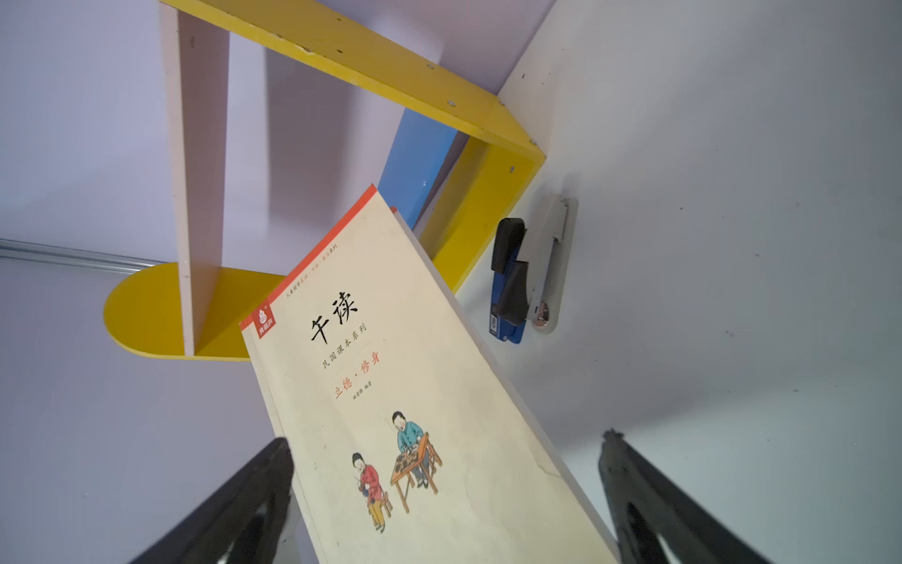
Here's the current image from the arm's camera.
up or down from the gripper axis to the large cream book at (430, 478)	down
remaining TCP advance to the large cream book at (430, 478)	51 millimetres
